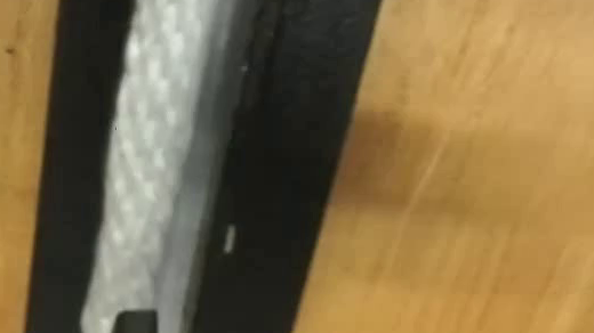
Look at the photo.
What's the 3D distance the black strip at x=291, y=147 to the spot at x=428, y=192?
Answer:
8.7 cm
What's the 3D distance the spot at x=144, y=49 to the spot at x=347, y=248?
Answer:
11.7 cm
What's the 3D distance the spot at x=158, y=18 to the spot at x=197, y=17?
Answer:
0.8 cm
What's the 3D distance the spot at x=134, y=54 to the spot at x=81, y=315?
Answer:
6.6 cm
